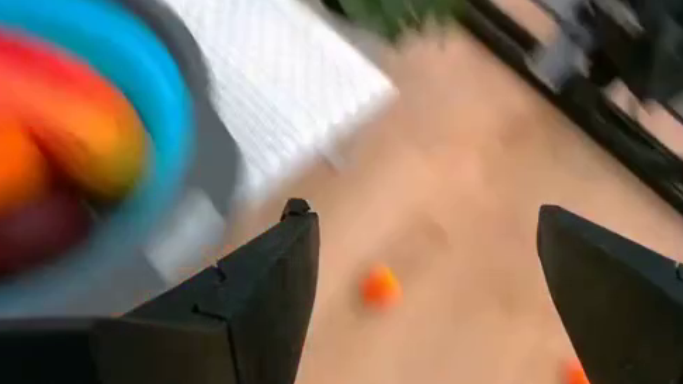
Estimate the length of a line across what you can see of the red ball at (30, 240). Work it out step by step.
True size ≈ 2.5 cm
Edges: (17, 210), (40, 263)
Apparent size = √((40 − 17)² + (263 − 210)²) = 58 px
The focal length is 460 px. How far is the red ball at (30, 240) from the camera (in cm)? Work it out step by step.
Distance from the camera = focal length × true size ÷ apparent size = 460 × 2.5 ÷ 58 = 19.8 cm
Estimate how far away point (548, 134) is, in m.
0.61
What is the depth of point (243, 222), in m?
0.41
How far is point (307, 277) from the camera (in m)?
0.09
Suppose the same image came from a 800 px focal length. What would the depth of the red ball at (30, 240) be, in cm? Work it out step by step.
Distance from the camera = focal length × true size ÷ apparent size = 800 × 2.5 ÷ 58 = 34.5 cm
